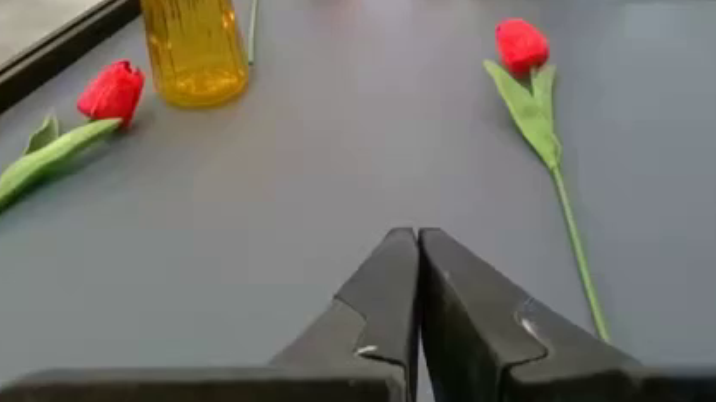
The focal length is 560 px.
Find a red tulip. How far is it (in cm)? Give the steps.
Position in the image: (108, 100)
Edges: (92, 82), (138, 101)
Size in the image = sqrt((138 - 92)^2 + (101 - 82)^2) = 50 px
Actual size: about 3.0 cm
Depth = focal length * actual size / size in the image = 560 * 3.0 / 50 = 33.6 cm
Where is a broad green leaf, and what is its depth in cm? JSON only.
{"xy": [28, 170], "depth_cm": 30.9}
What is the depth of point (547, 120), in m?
0.357
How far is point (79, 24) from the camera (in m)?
0.455
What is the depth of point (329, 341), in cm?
6.3
